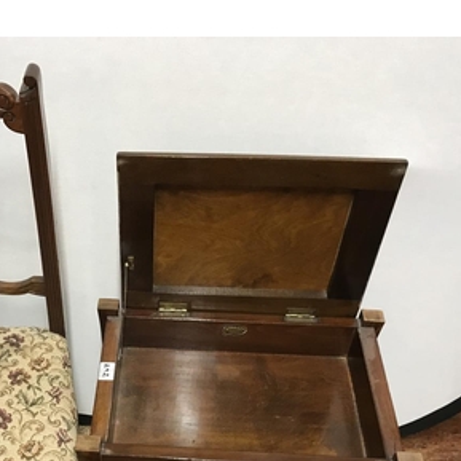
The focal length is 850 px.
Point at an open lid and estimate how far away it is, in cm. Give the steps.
Pixel: (251, 230)
Edges: (120, 233), (385, 227)
Apparent size = √((385 − 120)² + (233 − 227)²) = 265 px
Physical size ≈ 42.1 cm
Distance from the camera = focal length × physical size / apparent size = 850 × 42.1 / 265 = 135.0 cm
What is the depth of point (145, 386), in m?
1.43
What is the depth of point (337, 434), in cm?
136.7
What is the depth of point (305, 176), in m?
1.27
